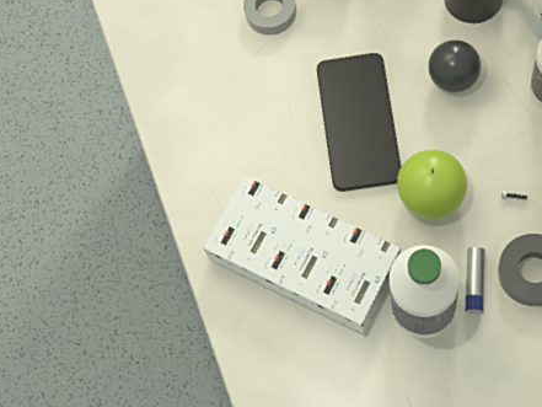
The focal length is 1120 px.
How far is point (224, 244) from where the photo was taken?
114.1 centimetres

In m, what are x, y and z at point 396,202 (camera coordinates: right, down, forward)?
(0.132, -0.001, 1.173)

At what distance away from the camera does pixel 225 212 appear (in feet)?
3.781

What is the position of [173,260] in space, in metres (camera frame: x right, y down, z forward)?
(-0.186, 0.108, 2.162)

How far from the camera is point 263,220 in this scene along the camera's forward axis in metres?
1.144

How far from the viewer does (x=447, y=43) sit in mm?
1171

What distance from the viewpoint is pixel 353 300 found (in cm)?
110.5

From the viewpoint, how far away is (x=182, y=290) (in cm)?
213.9

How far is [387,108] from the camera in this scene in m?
1.201

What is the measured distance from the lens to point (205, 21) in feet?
4.179

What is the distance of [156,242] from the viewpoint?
85.75 inches
